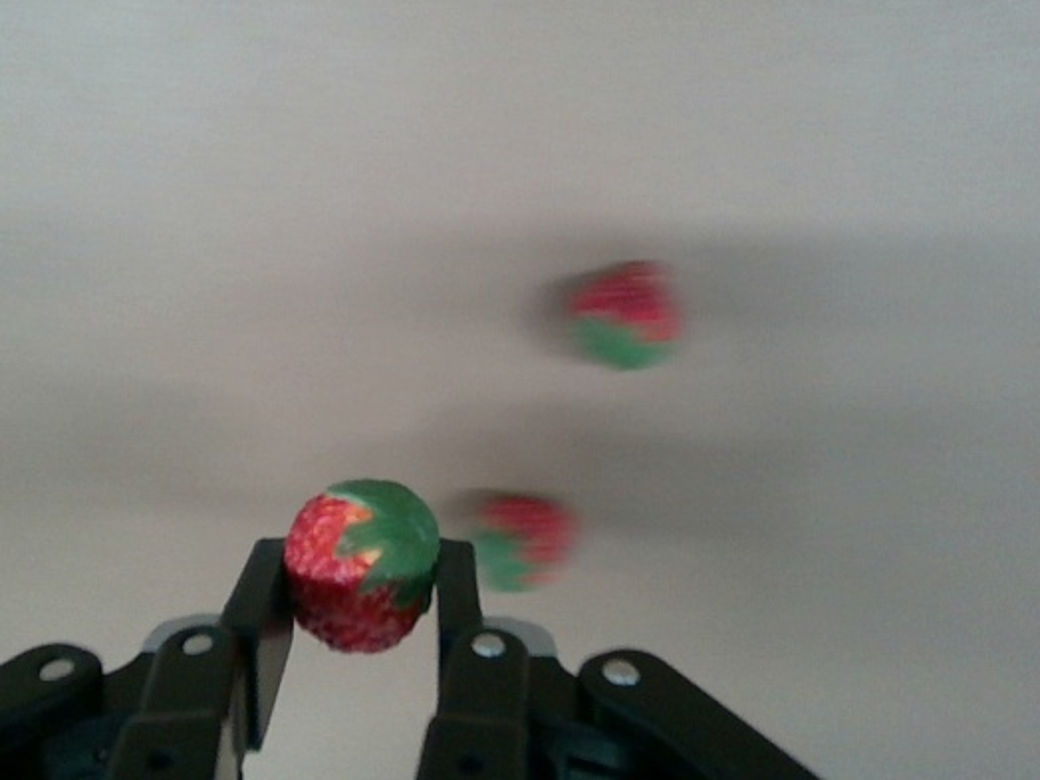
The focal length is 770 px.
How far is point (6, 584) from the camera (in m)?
0.30
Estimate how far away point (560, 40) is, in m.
0.25
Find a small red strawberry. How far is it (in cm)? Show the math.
Pixel: (524, 532)
Endpoints: (525, 495), (525, 588)
Size in the image = 588 - 495 = 93 px
Real size: about 3.1 cm
Depth = focal length * real size / size in the image = 770 * 3.1 / 93 = 25.7 cm
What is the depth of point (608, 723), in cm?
10.2
